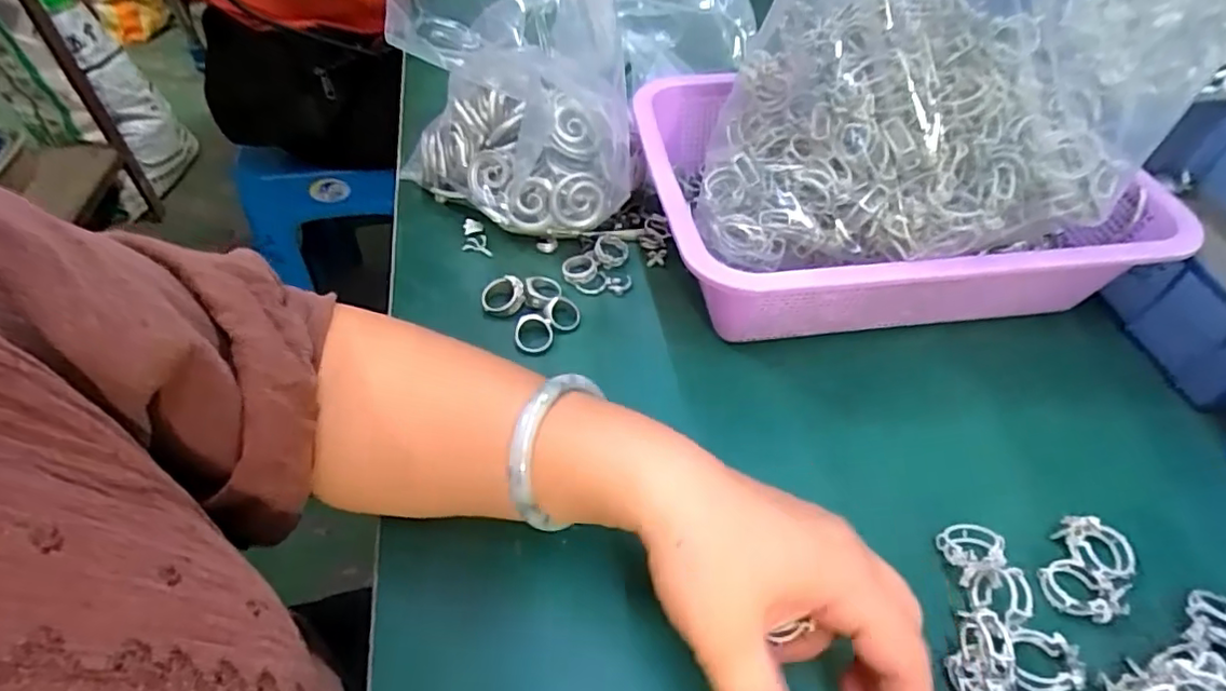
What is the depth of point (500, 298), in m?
0.404
